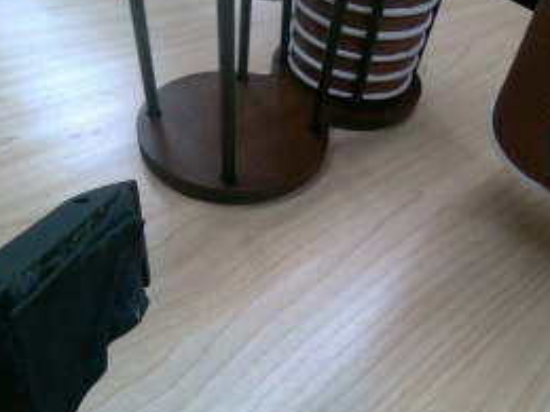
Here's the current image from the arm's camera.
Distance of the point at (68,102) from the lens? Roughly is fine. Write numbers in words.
two hundred eighty-one millimetres
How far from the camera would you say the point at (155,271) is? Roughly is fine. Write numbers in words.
two hundred eight millimetres
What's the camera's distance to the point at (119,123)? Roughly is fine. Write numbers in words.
two hundred seventy-one millimetres
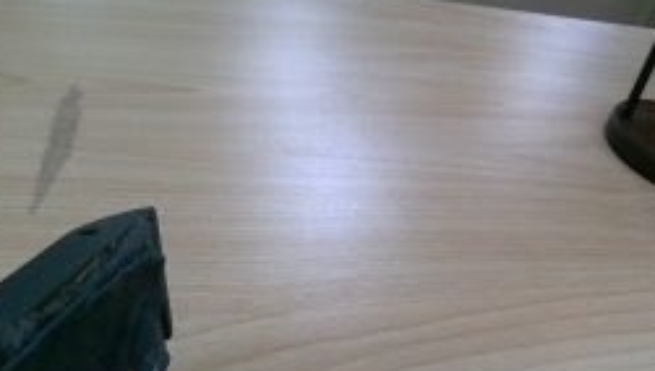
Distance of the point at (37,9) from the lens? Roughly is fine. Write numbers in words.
three hundred twenty-nine millimetres
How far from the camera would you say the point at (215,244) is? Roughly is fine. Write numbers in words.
one hundred ninety-seven millimetres
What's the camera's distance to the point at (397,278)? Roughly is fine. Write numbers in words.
one hundred ninety-six millimetres
